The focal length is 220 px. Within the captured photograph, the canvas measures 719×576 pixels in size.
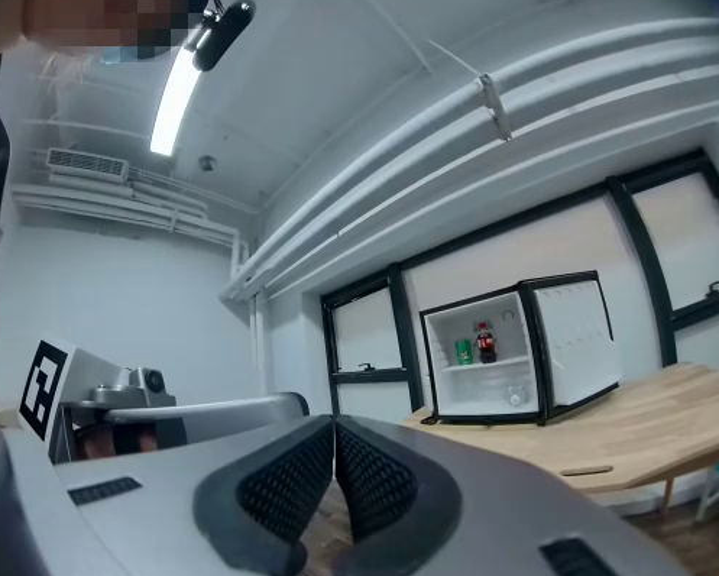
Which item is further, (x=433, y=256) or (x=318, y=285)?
(x=318, y=285)

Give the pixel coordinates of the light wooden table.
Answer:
(685, 430)

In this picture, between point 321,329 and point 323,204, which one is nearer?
point 323,204

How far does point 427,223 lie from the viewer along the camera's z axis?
1.423 metres

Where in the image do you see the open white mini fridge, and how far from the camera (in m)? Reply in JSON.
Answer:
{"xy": [518, 388], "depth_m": 0.666}

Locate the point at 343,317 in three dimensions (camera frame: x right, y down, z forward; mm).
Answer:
(-161, 302, 2213)

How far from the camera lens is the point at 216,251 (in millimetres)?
2556

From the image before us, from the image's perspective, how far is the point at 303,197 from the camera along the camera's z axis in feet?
7.461

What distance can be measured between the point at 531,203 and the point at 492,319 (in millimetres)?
874

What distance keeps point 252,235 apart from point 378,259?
2.019m

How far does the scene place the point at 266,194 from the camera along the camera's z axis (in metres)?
2.745

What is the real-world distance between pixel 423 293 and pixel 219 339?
227.0cm

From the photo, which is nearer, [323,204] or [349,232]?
[323,204]

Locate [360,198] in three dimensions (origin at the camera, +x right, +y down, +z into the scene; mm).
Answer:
(14, -565, 1355)

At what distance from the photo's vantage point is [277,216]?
2595 millimetres

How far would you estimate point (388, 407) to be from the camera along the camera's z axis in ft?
5.417

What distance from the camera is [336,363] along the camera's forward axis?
2142mm

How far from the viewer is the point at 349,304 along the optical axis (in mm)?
2192

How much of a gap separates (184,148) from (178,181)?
470 mm
